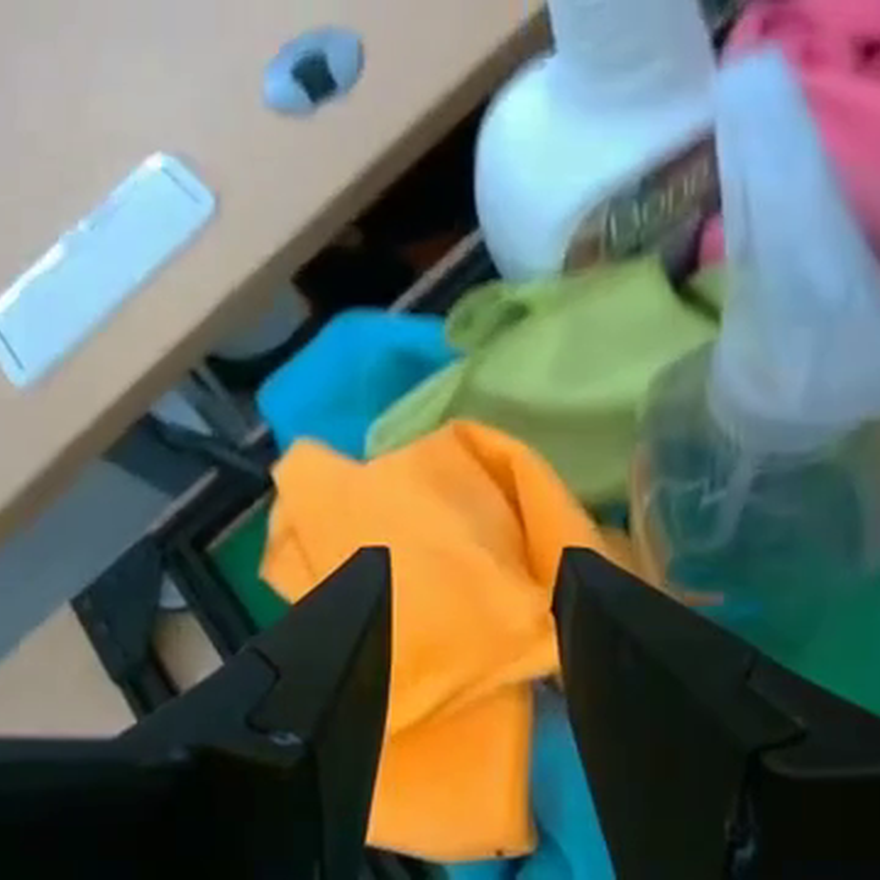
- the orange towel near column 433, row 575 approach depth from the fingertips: 169 millimeters
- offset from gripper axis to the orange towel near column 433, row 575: right 10 millimeters, then down 92 millimeters
